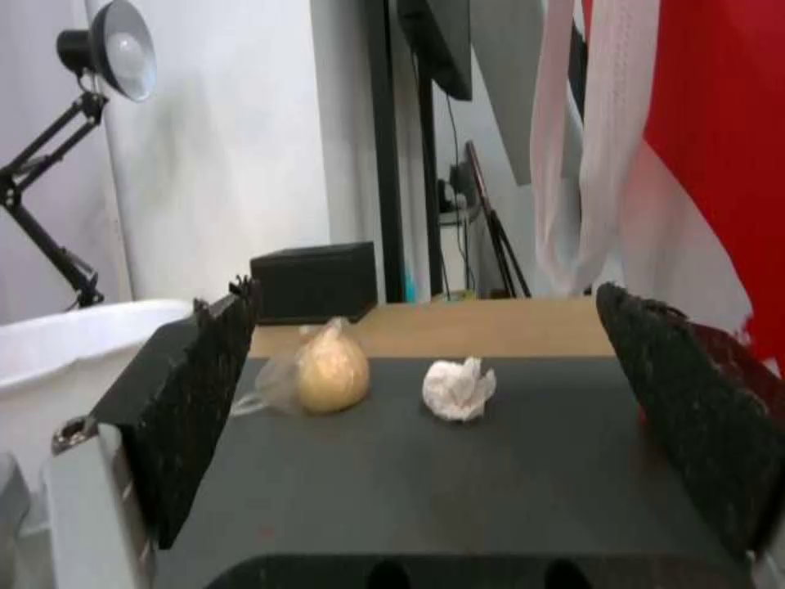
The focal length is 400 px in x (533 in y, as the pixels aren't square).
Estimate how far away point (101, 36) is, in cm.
65.4
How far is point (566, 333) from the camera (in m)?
0.523
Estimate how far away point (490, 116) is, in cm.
254.3
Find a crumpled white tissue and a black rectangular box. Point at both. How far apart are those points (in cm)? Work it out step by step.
Crumpled white tissue: pixel (459, 390), depth ~ 34.8 cm
Black rectangular box: pixel (316, 281), depth ~ 66.9 cm
Gap in the image plane ~ 20.3 cm
Depth gap = 66.9 - 34.8 = 32.1 cm
Straight-line distance = sqrt(gap in the image plane**2 + depth gap**2) = sqrt(20.3**2 + 32.1**2) = 38.0 cm
